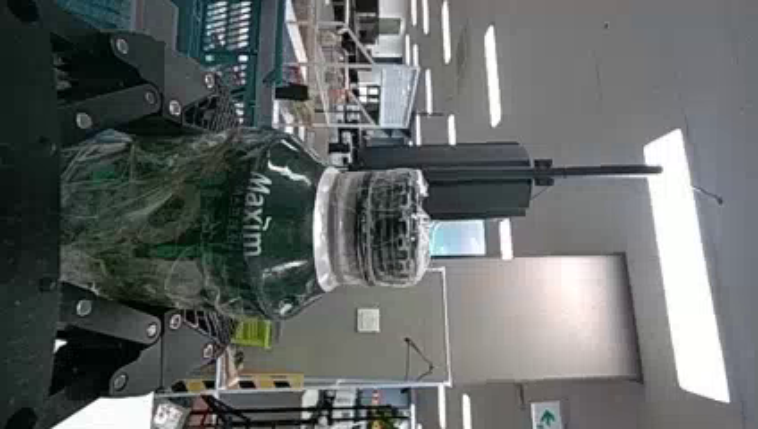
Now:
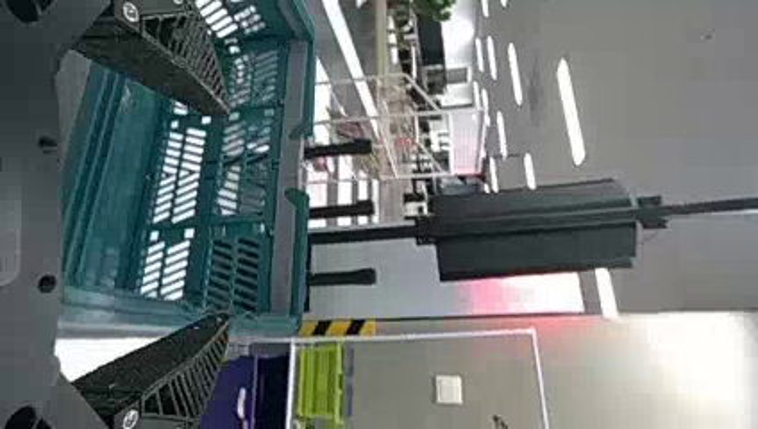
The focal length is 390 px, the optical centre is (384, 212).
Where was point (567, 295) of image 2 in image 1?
[474, 243]
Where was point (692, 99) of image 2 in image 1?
[589, 78]
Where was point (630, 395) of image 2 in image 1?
[513, 321]
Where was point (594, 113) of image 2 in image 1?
[512, 81]
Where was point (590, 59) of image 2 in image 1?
[514, 29]
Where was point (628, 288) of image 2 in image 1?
[522, 238]
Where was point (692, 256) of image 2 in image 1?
[573, 212]
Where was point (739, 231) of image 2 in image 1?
[607, 193]
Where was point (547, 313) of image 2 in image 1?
[457, 256]
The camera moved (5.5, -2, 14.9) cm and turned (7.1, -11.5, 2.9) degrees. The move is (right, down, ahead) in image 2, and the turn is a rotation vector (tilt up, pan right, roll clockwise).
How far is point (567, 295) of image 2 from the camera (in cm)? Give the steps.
In image 1: (474, 243)
Lens distortion: small
Corrected for the turn = (474, 243) rotated by (-7.1, 11.5, -2.9) degrees = (567, 289)
Shift in y = 289 - 295 = -6 px, too small to triangulate
Depth ≈ 203.0 cm
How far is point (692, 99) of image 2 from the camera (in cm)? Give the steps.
In image 1: (589, 78)
Lens distortion: small
Corrected for the turn = (589, 78) rotated by (-7.1, 11.5, -2.9) degrees = (684, 103)
Shift in x = 684 - 692 = -8 px, too small to triangulate
Depth ≈ 231.8 cm
